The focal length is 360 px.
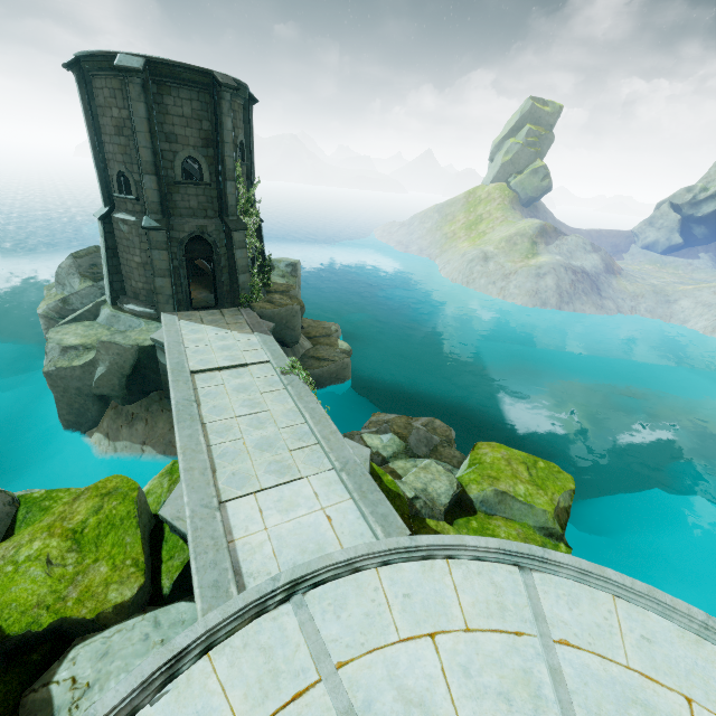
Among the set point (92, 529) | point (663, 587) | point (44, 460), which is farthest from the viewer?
point (44, 460)

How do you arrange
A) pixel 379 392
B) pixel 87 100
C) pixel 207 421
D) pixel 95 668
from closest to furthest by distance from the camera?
pixel 95 668, pixel 207 421, pixel 87 100, pixel 379 392

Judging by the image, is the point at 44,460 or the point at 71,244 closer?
the point at 44,460

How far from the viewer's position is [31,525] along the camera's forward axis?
7.50 metres

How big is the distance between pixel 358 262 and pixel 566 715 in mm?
66002

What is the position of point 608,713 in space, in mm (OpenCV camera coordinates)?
(3746, 5321, 5363)

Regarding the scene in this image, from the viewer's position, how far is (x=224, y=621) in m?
5.83

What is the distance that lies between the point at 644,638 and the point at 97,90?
2336 centimetres

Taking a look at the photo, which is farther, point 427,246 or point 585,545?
point 427,246

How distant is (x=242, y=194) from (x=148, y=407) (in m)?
10.9

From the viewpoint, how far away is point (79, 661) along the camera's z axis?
581 centimetres

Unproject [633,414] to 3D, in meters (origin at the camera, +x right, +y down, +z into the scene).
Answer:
(23.70, 4.86, 30.77)

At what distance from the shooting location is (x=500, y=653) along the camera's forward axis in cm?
592

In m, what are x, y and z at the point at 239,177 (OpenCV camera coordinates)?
(-5.74, -8.79, 17.42)

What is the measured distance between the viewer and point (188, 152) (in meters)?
15.1

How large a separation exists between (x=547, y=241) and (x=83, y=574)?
5473 cm

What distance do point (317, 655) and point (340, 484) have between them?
11.8 feet

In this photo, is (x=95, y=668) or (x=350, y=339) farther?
(x=350, y=339)

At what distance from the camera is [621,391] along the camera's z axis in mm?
34469

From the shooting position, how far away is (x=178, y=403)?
35.5 ft

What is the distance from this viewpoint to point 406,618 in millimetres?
6266

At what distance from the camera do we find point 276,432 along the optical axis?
10359 millimetres

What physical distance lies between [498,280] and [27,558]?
4633cm
